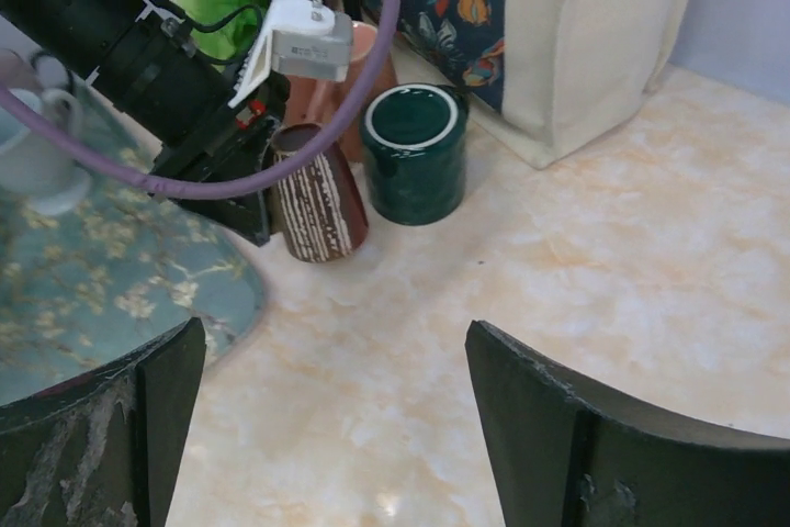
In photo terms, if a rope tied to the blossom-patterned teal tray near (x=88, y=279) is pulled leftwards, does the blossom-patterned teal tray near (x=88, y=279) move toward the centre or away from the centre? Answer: Away from the centre.
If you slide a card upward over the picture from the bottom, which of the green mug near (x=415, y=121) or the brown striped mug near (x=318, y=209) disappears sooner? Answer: The brown striped mug.
